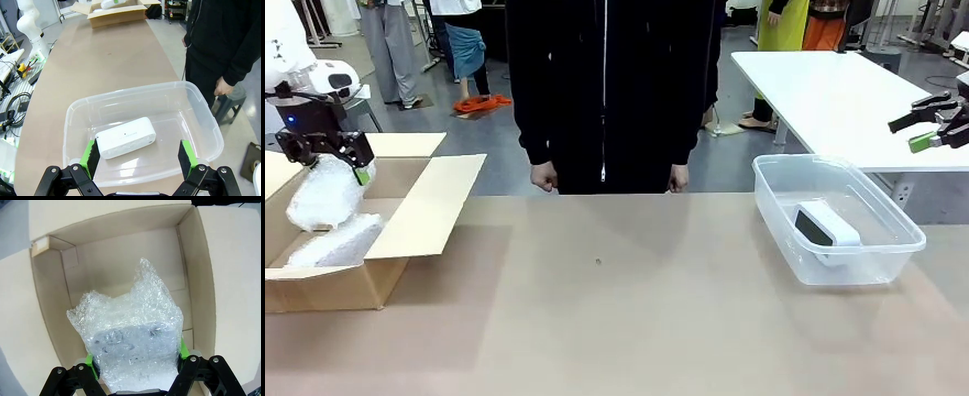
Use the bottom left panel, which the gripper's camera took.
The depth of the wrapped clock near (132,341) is 104 millimetres.
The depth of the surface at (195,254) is 208 millimetres.
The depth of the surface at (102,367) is 114 millimetres.
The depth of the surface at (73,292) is 294 millimetres.
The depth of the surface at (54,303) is 236 millimetres.
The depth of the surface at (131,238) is 266 millimetres.
